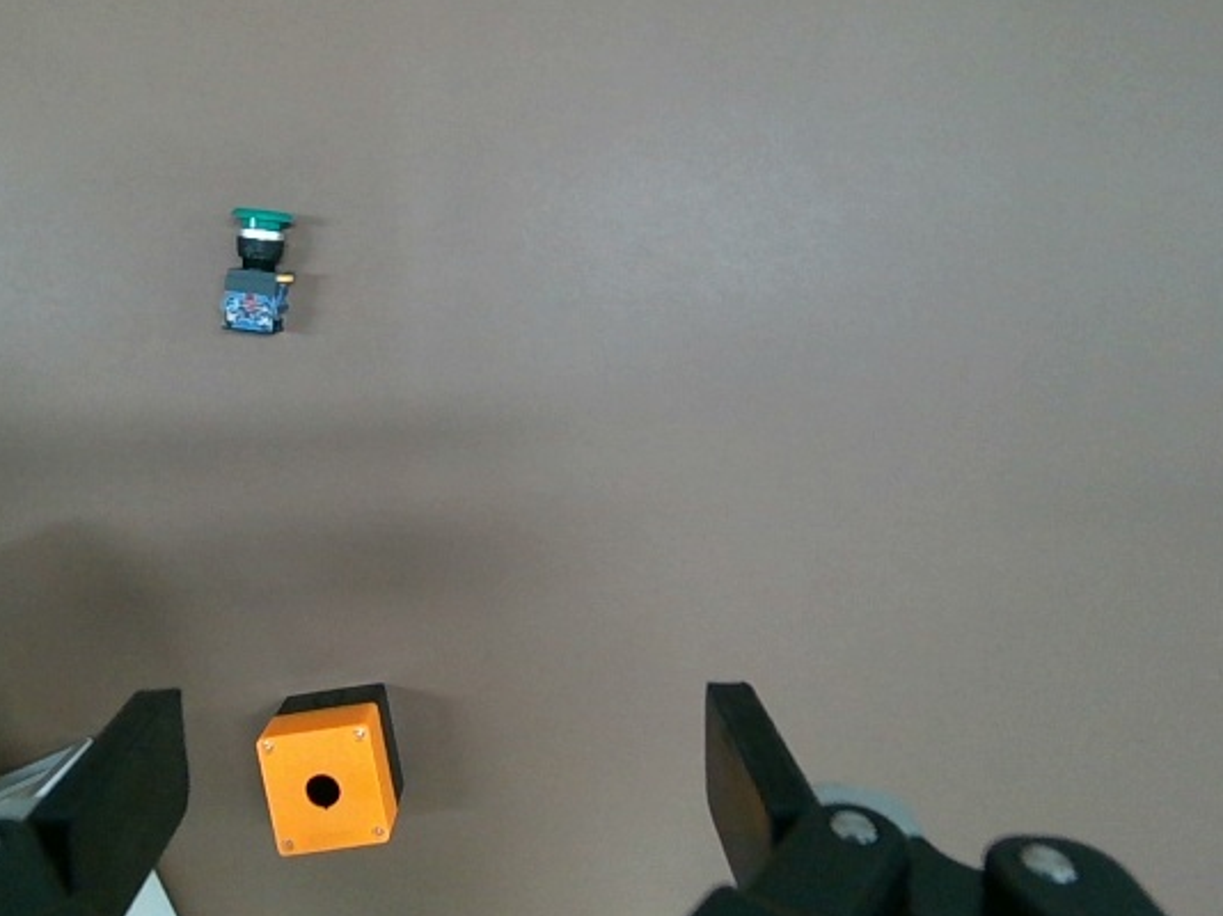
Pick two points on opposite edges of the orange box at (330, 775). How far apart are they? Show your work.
Real size ≈ 9.7 cm
Endpoints: (315, 695), (344, 847)
Size in pixels = √((344 - 315)² + (847 - 695)²) = 155 px
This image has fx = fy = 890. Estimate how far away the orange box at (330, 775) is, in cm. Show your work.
Distance from the camera = focal length × real size / size in pixels = 890 × 9.7 / 155 = 55.7 cm
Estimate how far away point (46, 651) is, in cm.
61.8
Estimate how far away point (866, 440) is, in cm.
58.1
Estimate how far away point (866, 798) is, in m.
0.601
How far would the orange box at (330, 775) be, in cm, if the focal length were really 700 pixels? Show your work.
Distance from the camera = focal length × real size / size in pixels = 700 × 9.7 / 155 = 43.8 cm
